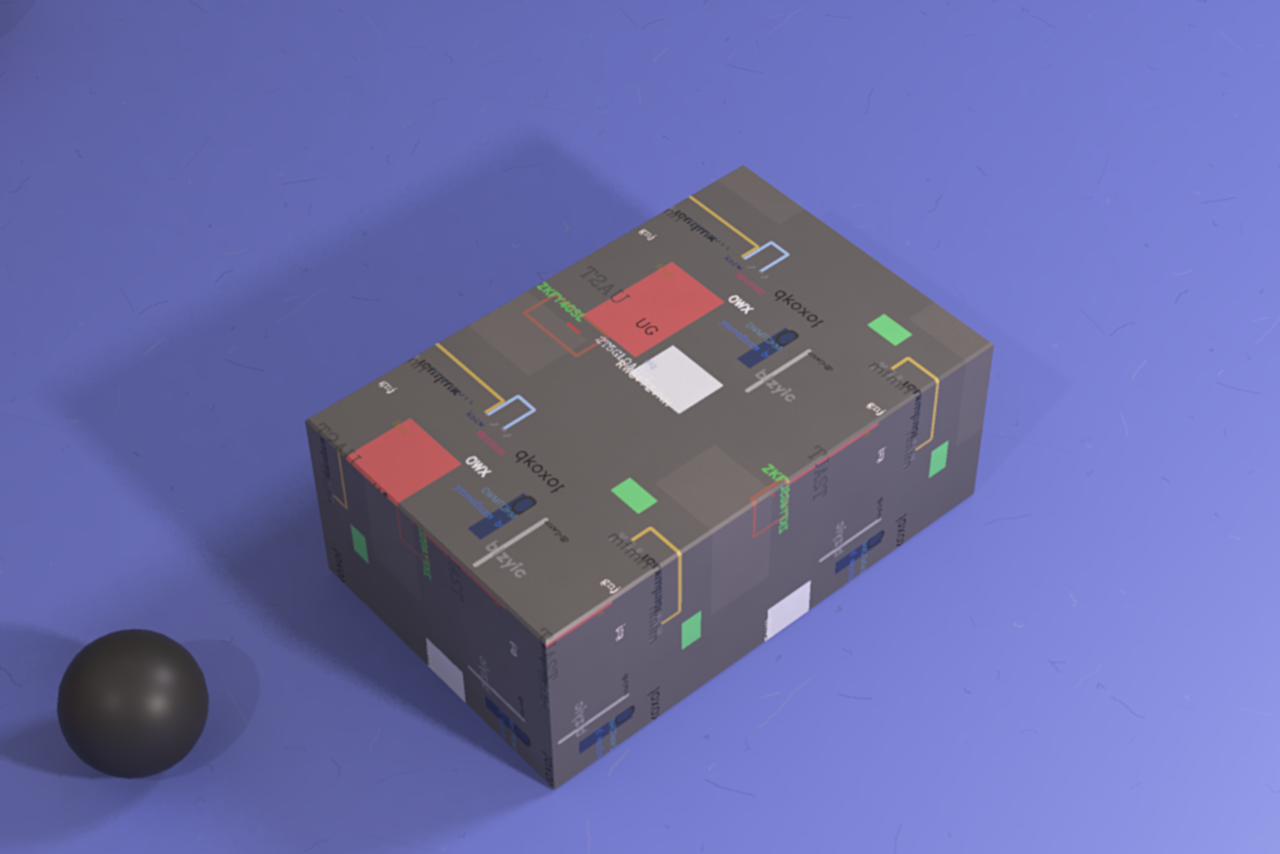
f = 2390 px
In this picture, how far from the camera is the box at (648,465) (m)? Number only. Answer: 0.638
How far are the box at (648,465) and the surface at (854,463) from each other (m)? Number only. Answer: 0.058
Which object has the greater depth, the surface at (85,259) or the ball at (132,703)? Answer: surface at (85,259)
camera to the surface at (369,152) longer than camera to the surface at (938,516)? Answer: yep
